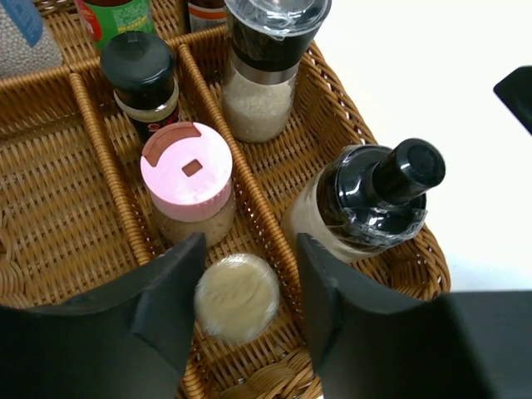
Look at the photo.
Sideways distance, fingertips to the pink-capped bottle @ <187, 160>?
left 32 mm
From the wrist camera, does the sauce bottle @ <105, 18> show up left or right of the gripper?
left
From the fingertips, how far forward (along the gripper axis) is the black-capped jar @ <137, 61>?
95 mm
Compared with the jaws, is the black-capped jar @ <137, 61> on the left or the right?
left
Which way should I jog the tool to line it up with the woven basket @ <76, 224>, left or right?
left
